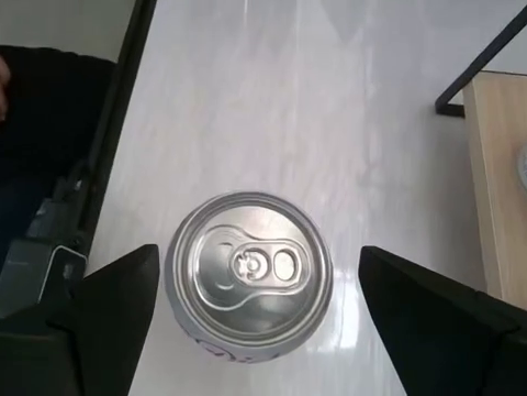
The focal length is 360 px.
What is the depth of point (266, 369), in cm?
22.1
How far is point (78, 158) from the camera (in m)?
0.260
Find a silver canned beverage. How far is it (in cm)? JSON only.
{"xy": [249, 276], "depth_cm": 11.5}
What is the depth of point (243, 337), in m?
0.112
